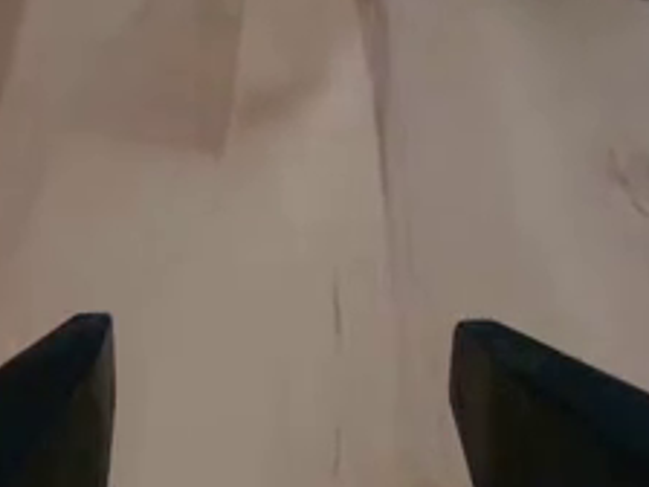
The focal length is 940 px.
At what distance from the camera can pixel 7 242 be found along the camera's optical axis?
224mm

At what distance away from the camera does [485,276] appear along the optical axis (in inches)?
10.08

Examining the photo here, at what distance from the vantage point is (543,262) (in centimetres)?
26.6

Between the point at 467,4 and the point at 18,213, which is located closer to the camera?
the point at 18,213

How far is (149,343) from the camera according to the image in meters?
0.210

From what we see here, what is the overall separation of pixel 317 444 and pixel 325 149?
110 mm

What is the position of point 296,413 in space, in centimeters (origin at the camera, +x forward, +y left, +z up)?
(20.5, 0.7, -3.6)

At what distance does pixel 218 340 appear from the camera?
216 millimetres

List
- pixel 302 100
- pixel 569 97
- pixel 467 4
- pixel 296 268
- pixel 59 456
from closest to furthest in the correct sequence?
pixel 59 456 → pixel 296 268 → pixel 302 100 → pixel 569 97 → pixel 467 4

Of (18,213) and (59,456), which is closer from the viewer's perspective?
(59,456)

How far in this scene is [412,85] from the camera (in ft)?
1.069

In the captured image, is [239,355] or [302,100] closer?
[239,355]

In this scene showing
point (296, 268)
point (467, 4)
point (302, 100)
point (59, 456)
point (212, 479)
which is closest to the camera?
point (59, 456)

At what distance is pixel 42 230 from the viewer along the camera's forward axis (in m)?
0.229

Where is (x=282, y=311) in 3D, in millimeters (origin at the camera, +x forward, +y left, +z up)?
(227, 11, -16)

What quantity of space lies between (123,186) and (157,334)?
0.179 ft

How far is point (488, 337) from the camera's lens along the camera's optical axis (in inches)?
4.03

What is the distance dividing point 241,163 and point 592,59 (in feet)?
0.549

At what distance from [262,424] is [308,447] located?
1.1cm

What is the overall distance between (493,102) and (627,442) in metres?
0.261

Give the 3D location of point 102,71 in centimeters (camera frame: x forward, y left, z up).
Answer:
(29.3, 7.1, 5.5)

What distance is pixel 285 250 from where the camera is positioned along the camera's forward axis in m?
0.245

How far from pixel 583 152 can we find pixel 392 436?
0.148 m
